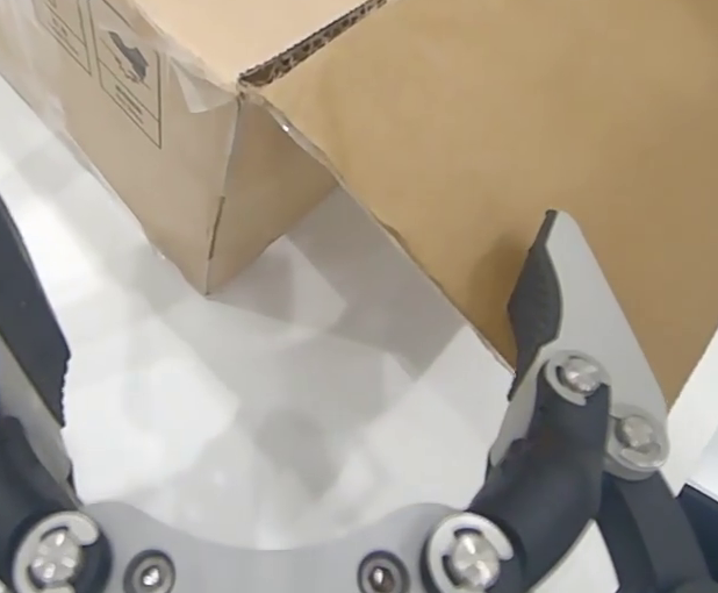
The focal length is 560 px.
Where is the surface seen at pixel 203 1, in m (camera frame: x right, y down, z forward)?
(-0.039, -0.075, 0.128)

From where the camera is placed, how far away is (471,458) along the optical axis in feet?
0.925

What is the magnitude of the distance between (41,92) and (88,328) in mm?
114

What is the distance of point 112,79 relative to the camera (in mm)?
160

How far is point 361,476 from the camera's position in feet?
0.867

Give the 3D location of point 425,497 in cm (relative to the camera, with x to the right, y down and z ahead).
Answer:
(2.8, 8.7, 27.0)

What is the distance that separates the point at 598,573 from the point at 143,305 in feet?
0.769

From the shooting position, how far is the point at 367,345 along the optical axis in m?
0.282

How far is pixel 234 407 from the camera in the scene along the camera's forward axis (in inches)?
10.07

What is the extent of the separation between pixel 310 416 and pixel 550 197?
16.3cm

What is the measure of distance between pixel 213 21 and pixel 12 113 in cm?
20.3

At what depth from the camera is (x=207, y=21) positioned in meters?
0.126

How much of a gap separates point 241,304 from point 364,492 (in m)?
0.099

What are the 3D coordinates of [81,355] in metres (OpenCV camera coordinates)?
(-0.123, 0.028, 0.241)

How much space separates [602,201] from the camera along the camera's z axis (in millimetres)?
146

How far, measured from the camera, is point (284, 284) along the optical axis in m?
0.279

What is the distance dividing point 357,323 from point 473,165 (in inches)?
6.32

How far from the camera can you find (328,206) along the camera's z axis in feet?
0.977
